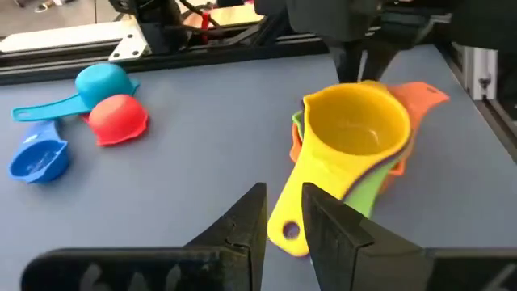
Input: how wide would u say the red measuring cup seen at x=117, y=117 is
Tell me briefly.
Output: Close to 5.6 cm.
Input: From the camera, how far is the yellow cup seen at x=356, y=118? Tell me briefly.
Output: About 20.4 cm from the camera.
